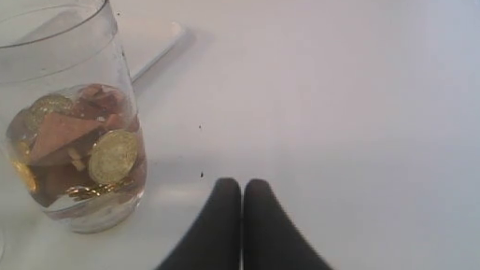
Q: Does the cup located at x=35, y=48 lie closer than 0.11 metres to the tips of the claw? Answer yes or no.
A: No.
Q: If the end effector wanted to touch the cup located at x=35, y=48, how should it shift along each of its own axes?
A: Left: 0.097 metres, up: 0.020 metres and forward: 0.120 metres.
